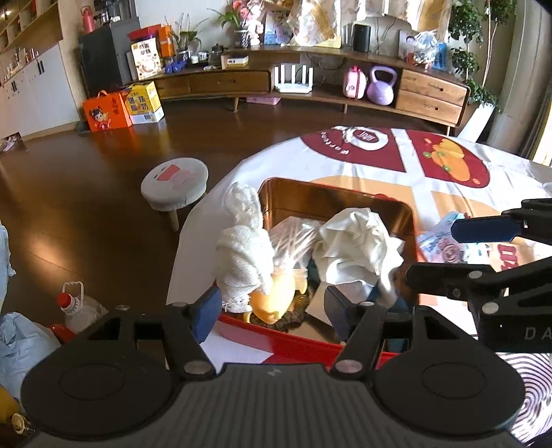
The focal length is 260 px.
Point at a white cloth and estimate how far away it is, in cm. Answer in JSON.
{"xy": [244, 268], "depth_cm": 18.2}
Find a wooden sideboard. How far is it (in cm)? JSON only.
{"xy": [432, 95], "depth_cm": 128.1}
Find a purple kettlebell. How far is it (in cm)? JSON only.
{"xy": [380, 91], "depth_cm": 138.0}
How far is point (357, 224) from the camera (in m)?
0.233
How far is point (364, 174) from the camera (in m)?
0.414
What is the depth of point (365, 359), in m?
0.061
